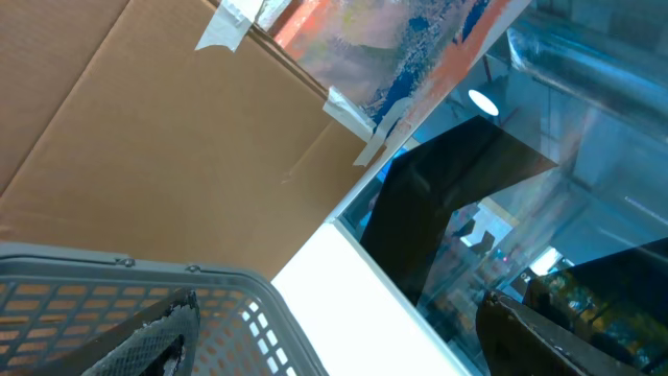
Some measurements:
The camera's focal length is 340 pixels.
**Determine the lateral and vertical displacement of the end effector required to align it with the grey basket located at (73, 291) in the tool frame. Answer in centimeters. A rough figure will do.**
left: 31 cm / down: 21 cm

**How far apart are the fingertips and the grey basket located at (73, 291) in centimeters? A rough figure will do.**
about 43 cm

